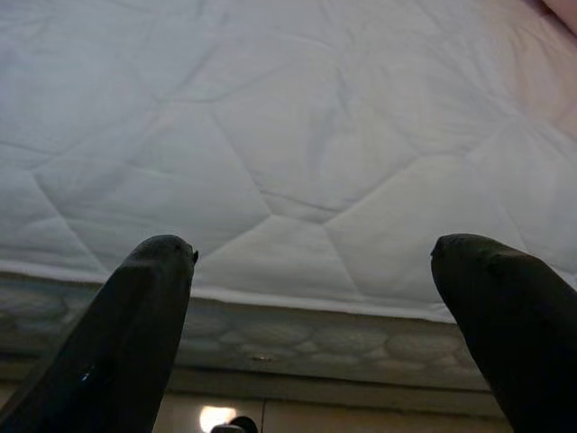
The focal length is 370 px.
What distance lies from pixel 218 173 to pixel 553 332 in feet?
0.661

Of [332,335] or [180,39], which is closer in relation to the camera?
[180,39]

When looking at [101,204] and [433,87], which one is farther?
[433,87]

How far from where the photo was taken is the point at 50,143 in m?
0.227

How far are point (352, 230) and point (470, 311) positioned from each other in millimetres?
160

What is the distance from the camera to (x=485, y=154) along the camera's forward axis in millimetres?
266

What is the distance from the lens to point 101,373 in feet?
0.181

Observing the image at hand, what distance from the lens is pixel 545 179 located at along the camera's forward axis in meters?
0.266

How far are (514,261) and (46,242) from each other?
263 millimetres

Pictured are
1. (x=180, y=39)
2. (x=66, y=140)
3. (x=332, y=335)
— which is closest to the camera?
(x=66, y=140)

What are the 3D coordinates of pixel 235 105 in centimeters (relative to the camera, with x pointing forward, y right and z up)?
(24.9, -3.6, 7.3)

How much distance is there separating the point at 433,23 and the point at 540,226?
20.1 cm

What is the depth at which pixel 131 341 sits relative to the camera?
0.203 feet

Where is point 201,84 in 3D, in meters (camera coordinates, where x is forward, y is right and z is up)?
(0.252, -0.060, 0.089)

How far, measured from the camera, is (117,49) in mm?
254

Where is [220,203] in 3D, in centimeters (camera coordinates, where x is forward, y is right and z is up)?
(23.7, -4.4, 0.6)

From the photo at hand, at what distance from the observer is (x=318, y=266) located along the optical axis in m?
0.249

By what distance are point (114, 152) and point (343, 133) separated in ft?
0.496

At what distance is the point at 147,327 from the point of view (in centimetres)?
6.8

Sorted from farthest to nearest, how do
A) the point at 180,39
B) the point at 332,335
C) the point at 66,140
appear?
the point at 332,335
the point at 180,39
the point at 66,140

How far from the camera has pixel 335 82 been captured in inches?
10.72

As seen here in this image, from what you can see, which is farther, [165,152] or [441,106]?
[441,106]

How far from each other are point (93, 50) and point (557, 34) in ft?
1.337
